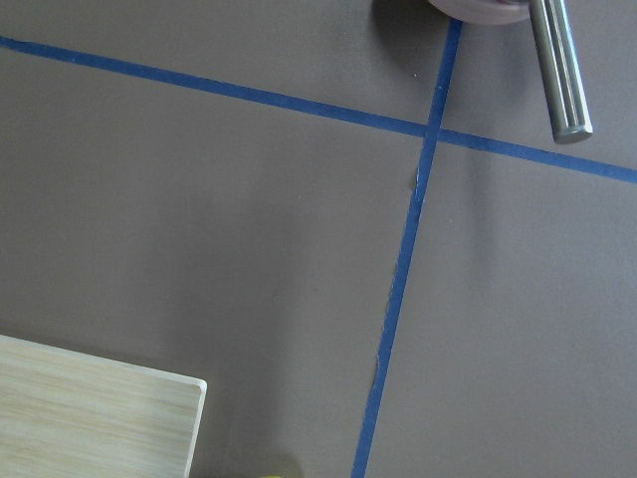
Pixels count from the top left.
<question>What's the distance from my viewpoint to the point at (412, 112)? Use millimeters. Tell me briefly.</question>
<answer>The estimated depth of the point at (412, 112) from the camera is 363 mm.</answer>
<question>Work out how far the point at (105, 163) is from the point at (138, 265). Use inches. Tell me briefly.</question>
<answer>Straight-line distance, the point at (105, 163) to the point at (138, 265): 3.3 in.</answer>
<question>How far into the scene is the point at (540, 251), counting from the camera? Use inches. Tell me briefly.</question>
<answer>The camera sees the point at (540, 251) at a depth of 14.2 in.</answer>
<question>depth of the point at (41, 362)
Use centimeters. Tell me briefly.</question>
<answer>The point at (41, 362) has a depth from the camera of 34.7 cm.</answer>
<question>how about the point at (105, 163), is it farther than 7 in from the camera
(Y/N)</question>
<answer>Y</answer>
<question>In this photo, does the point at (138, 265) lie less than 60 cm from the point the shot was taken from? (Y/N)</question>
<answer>Y</answer>
